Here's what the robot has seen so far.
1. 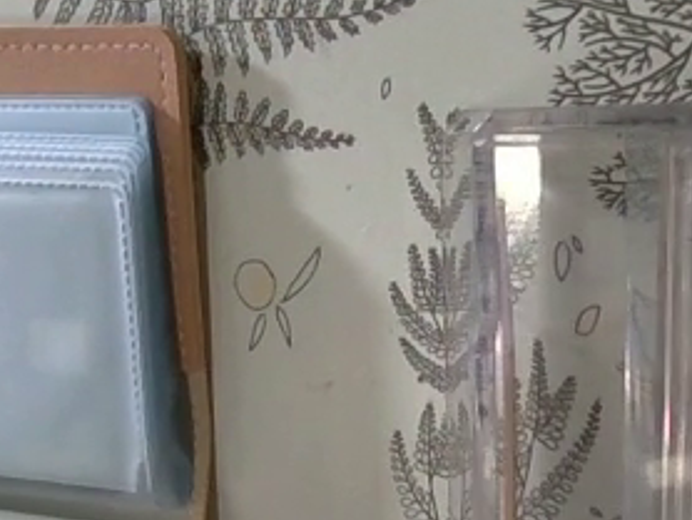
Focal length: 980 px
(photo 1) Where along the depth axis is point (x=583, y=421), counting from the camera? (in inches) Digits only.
6
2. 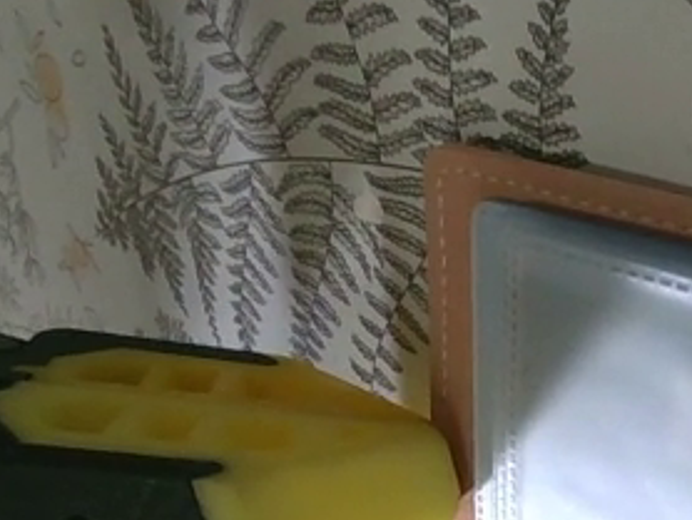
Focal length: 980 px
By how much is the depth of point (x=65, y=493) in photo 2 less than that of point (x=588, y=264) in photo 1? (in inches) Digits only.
1
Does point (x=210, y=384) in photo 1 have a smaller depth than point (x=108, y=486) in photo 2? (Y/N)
N
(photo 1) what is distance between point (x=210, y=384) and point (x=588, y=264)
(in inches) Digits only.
3
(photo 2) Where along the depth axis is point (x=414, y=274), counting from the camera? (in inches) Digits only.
6
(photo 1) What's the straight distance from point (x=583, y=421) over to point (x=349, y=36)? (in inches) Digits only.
3
